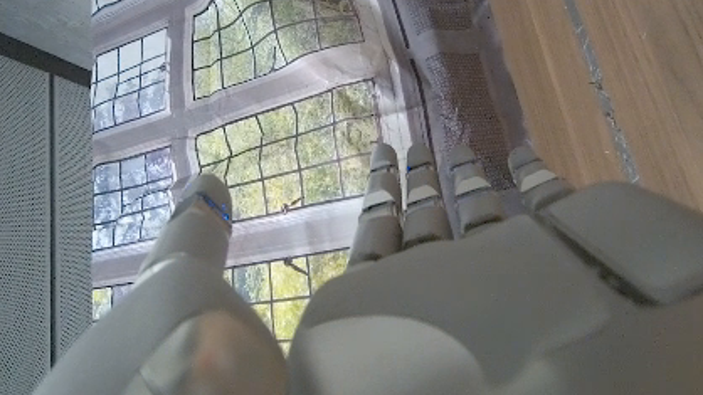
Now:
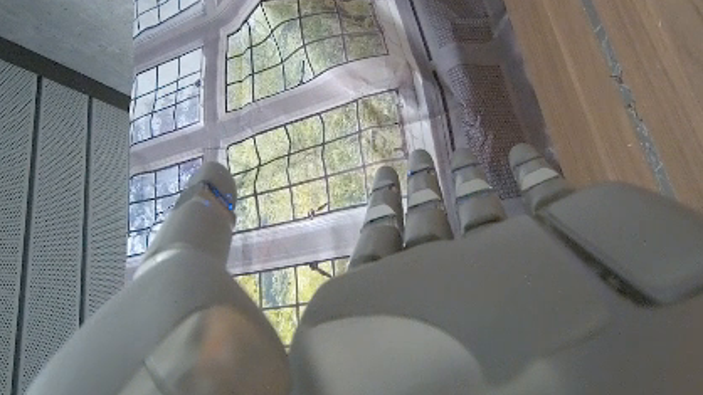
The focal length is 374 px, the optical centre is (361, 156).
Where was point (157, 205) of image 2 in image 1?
[123, 197]
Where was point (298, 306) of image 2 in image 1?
[272, 303]
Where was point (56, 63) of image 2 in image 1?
[10, 38]
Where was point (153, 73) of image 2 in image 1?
[115, 55]
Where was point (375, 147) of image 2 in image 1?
[351, 139]
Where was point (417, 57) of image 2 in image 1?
[394, 45]
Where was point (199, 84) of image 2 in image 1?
[164, 69]
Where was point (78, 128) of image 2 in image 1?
[39, 111]
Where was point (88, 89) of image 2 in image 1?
[49, 67]
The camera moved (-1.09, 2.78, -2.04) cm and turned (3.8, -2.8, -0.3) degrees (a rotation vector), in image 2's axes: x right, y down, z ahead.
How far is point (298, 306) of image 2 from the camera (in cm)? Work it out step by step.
In image 1: (272, 303)
Lens distortion: small, but non-square pixels can throw off triangulation
Estimated depth: about 57.4 cm
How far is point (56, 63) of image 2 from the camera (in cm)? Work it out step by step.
In image 1: (10, 38)
Lens distortion: small, but non-square pixels can throw off triangulation
Estimated depth: about 146.7 cm
